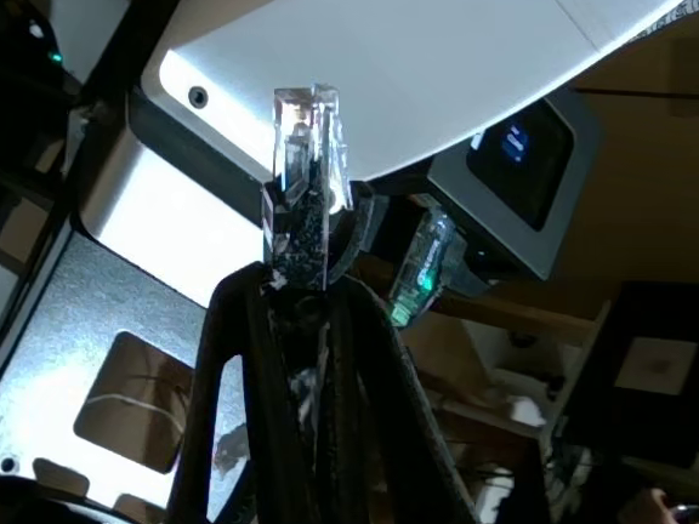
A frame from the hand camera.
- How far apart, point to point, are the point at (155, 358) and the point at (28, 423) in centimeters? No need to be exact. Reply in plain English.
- Approximately 7 cm.
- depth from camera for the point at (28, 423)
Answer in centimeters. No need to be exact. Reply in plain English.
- It's 33 cm away.
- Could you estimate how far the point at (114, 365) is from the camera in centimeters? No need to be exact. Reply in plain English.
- About 36 cm from the camera.
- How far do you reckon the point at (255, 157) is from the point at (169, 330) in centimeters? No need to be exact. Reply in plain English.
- Roughly 10 cm.
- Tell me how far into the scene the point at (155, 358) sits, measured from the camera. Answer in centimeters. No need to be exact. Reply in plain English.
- Maybe 37 cm.
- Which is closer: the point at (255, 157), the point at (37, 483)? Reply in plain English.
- Going with the point at (37, 483).
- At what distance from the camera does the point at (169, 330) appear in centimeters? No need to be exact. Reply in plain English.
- Looks like 37 cm.
